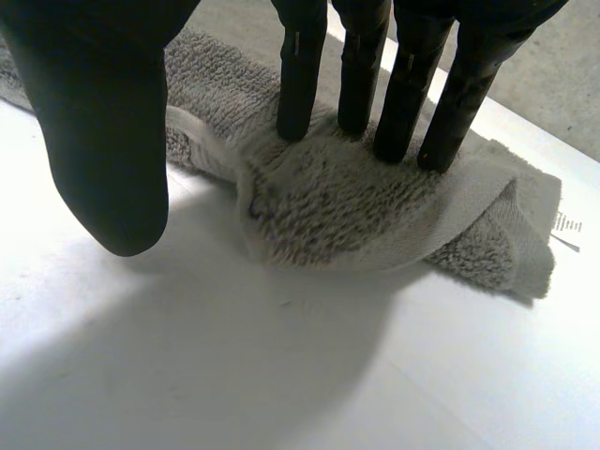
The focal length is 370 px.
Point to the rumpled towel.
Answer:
[329,217]

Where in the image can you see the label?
(564, 225)

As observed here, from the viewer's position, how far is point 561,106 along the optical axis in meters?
0.504

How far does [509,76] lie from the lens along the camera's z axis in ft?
1.715

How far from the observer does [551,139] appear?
500 mm

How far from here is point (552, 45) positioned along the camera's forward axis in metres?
0.484

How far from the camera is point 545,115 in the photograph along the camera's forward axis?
518 mm

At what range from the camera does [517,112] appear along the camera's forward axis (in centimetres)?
53.3

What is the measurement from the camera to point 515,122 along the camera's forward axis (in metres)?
0.500
